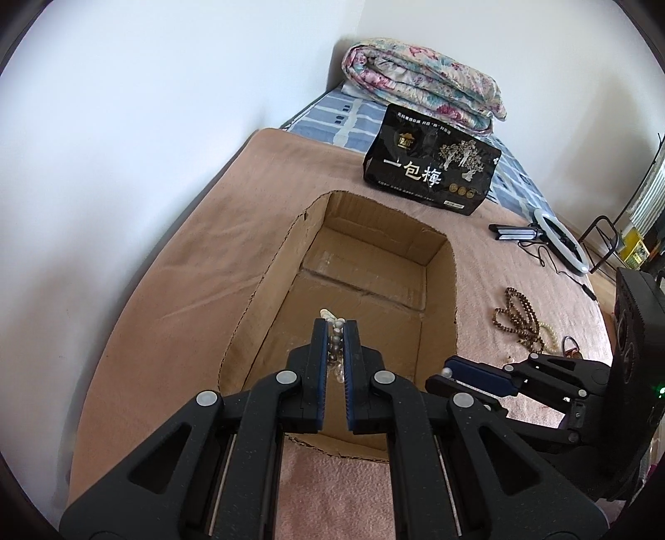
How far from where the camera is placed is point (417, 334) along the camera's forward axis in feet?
0.88

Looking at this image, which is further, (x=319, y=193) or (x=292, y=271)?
(x=319, y=193)

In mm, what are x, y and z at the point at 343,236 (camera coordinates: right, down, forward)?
(13, -34, 334)

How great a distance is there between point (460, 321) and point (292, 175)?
1.107 ft

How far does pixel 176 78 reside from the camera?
19.4 cm

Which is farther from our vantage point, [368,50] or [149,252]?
[368,50]

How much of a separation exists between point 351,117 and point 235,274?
0.67 m

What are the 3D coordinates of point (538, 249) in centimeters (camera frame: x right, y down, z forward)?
(48.2, -3.2, 46.4)

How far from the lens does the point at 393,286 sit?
0.986 ft

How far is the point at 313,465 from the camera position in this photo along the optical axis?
16.8 centimetres

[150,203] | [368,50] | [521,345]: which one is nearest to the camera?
[150,203]

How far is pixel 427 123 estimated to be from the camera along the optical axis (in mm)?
351

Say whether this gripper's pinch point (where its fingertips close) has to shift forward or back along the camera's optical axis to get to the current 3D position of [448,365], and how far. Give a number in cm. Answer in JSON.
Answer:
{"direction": "forward", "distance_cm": 3.1}

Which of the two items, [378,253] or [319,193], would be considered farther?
[319,193]

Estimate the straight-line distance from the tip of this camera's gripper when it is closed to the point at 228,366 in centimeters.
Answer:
9.0

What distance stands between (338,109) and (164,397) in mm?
878

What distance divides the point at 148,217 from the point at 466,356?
16.41 inches

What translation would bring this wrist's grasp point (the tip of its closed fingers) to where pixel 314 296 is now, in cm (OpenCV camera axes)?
(-2.0, 0.1, 13.9)

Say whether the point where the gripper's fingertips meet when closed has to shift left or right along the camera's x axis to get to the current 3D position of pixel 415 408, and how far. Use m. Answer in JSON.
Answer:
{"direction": "right", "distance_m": 0.024}

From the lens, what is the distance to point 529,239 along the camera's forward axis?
46.7cm

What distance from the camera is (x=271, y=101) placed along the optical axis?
0.48m

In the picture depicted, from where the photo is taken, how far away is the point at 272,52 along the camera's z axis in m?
0.37

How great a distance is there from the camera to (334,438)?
18.4cm

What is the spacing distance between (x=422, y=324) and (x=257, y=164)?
14.14 inches

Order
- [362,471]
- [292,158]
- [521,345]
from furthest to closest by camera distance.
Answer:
[292,158]
[521,345]
[362,471]

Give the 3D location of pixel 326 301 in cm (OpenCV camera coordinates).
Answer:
(-0.8, 4.0, 26.9)

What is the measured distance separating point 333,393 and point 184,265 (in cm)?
21.1
